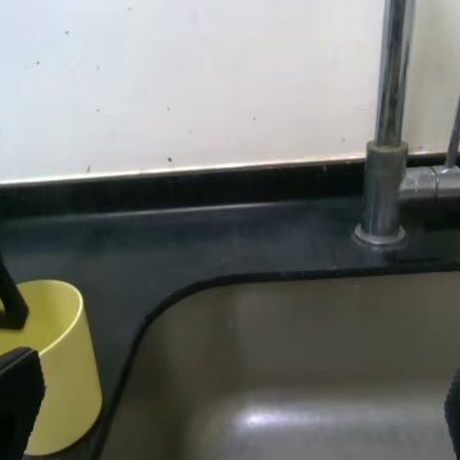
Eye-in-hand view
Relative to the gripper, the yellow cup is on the left.
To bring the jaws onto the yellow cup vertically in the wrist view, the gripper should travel 12.2 centimeters down.
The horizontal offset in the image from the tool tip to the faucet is 13.3 centimeters to the right.
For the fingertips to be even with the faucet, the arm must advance 29.4 centimeters.
